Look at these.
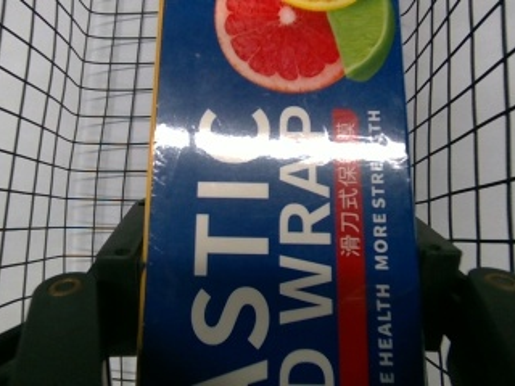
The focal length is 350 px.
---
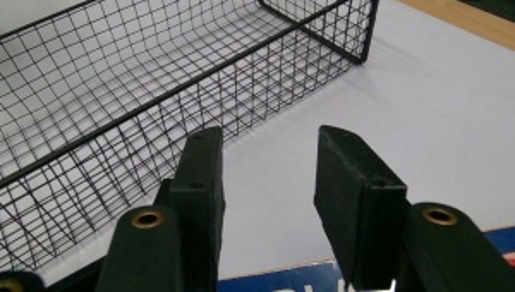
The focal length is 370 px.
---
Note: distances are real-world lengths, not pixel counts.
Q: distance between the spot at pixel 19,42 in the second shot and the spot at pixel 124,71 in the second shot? About 0.138 meters apart.
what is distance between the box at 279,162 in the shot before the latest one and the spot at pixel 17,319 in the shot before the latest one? ~0.161 meters
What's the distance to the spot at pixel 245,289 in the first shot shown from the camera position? It's roughly 0.067 meters from the lens.
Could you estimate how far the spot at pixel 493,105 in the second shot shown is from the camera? Roughly 0.296 meters.
